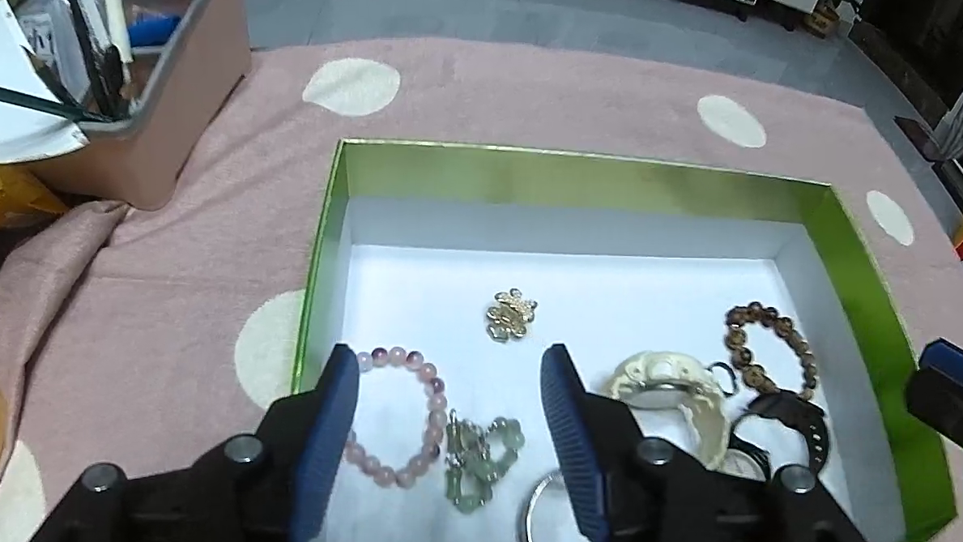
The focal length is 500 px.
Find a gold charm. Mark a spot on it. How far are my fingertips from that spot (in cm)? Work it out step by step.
Where the fingertips would meet: pixel (446, 358), depth ≈ 13.1 cm
Gold charm: pixel (512, 313), depth ≈ 23.1 cm
Ahead = object depth − fingertip depth = 23.1 − 13.1 = 10.0 cm
Right of the fingertips ≈ 3.1 cm
Down from the fingertips ≈ 0.5 cm
Distance = √(ahead² + right² + down²) = √(10.0² + 3.1² + 0.5²) = 10.5 cm
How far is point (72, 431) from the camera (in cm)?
17.2
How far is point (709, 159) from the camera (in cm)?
34.3
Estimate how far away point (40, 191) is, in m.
0.231
